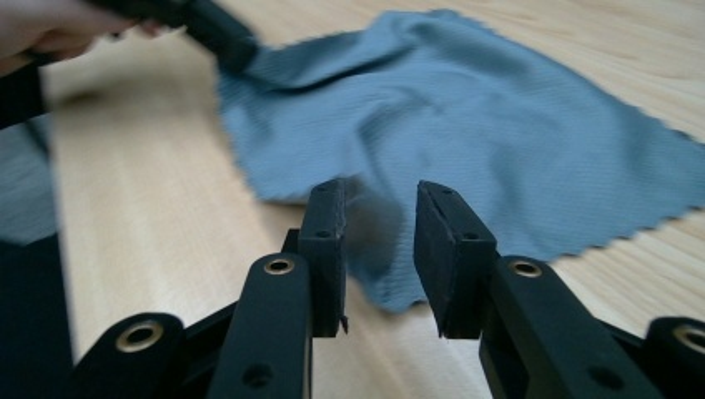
[request] nearer the camera? the cloth near x=464, y=125 or point x=614, y=315
[reply] point x=614, y=315
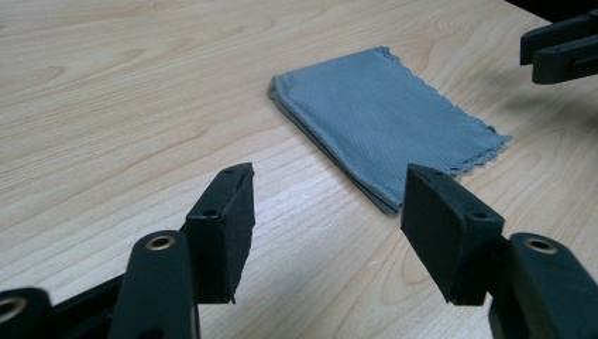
[request] nearer the camera? the cloth near x=384, y=127 or point x=189, y=293
[reply] point x=189, y=293
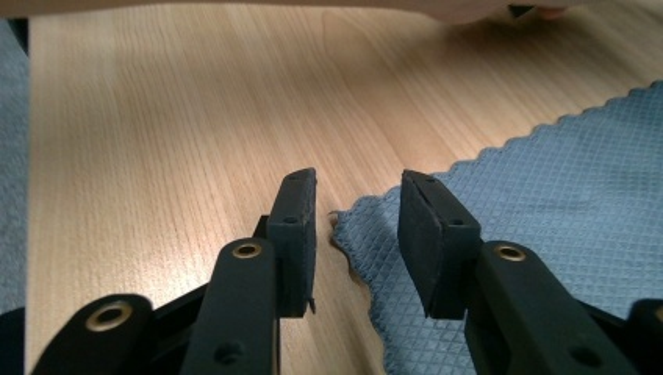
[request] nearer the camera? point x=116, y=255 or point x=549, y=102
[reply] point x=116, y=255
